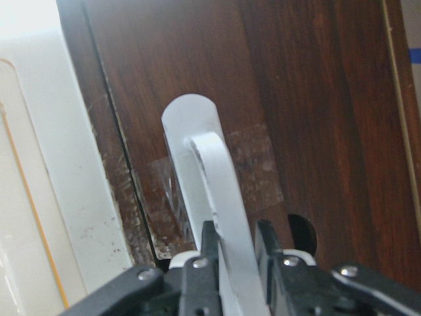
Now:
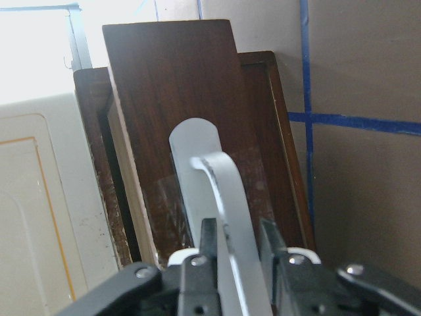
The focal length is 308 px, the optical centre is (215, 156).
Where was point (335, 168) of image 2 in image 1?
out of view
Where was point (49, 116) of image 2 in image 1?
[20, 62]
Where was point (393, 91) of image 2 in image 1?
out of view
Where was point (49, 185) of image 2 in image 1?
[29, 176]
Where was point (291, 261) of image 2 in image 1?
on the gripper
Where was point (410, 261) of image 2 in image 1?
out of view
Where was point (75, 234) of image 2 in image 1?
[75, 250]
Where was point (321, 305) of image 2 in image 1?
on the gripper
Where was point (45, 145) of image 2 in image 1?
[16, 112]
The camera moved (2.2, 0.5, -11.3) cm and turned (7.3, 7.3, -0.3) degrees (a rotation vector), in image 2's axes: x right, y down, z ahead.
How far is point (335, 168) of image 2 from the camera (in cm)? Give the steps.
Match in image 1: out of view, so can't triangulate
Depth by eye ≈ 29.2 cm
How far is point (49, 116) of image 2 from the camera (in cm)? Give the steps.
Match in image 1: (20, 62)
Lens distortion: small
Corrected for the turn = (20, 62) rotated by (-7.3, -7.3, 0.3) degrees = (-32, 96)
Disparity in x = -32 - 49 = -81 px
Pixels from centre = -32 - 215 = -247 px
Depth = (focal length × move right - pixels from centre × move ahead) / disparity = (308 × 2.2 - (-247) × (-11.3)) / (-81) = (677.6 - 2791.1) / (-81) = -2113.5 / (-81) = 26.1 cm
